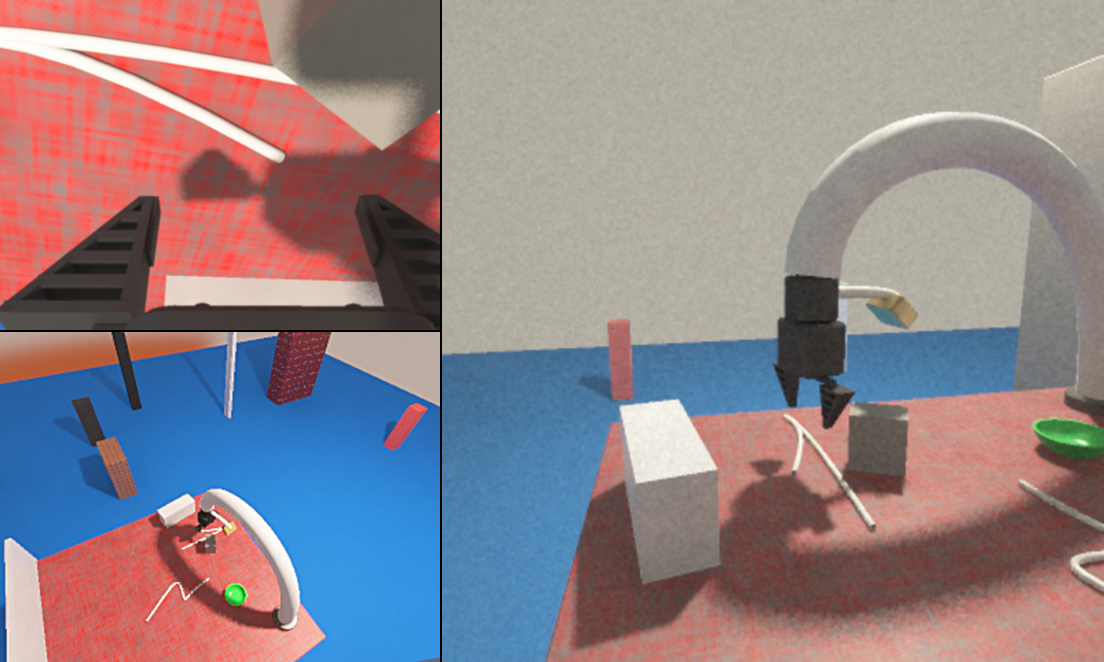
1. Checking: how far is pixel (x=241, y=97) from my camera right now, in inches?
7.3 in
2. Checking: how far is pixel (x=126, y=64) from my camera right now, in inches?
6.8 in
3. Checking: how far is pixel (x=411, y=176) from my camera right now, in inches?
8.8 in
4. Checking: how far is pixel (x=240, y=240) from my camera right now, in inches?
10.1 in
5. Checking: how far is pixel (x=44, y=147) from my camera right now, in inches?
7.9 in
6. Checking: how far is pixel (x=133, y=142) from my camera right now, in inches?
7.9 in
